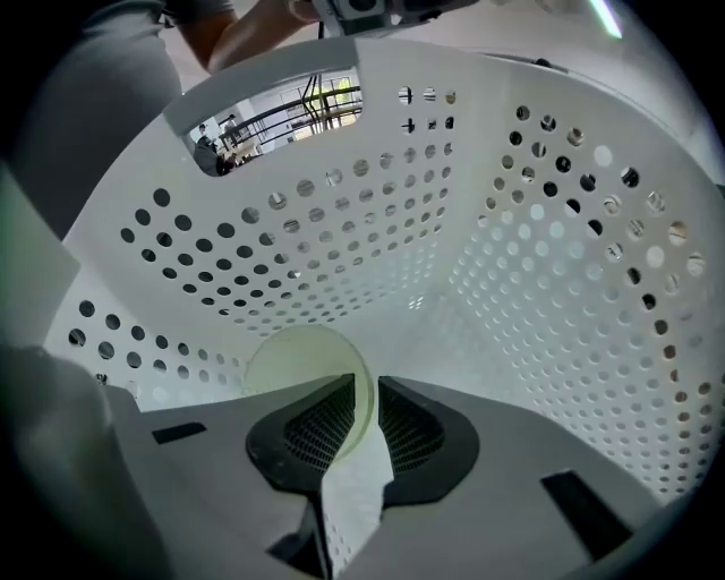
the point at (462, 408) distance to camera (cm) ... 6
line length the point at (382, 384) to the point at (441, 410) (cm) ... 4
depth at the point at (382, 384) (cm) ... 9
